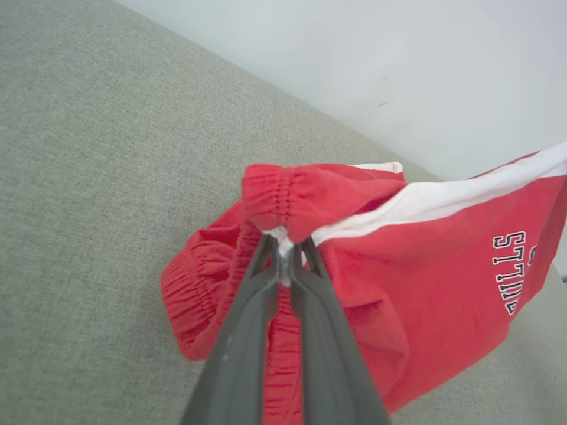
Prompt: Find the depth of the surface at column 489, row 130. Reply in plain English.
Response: About 525 mm.

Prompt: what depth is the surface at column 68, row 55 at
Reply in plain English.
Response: 194 mm.

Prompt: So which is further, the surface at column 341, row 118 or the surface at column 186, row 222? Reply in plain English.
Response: The more distant is the surface at column 341, row 118.

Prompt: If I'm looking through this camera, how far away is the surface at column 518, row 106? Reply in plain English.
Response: Somewhere near 487 mm.

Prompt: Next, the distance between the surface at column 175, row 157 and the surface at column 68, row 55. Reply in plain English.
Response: About 106 mm apart.

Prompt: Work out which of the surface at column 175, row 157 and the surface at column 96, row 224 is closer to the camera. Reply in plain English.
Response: The surface at column 96, row 224 is nearer the lens.

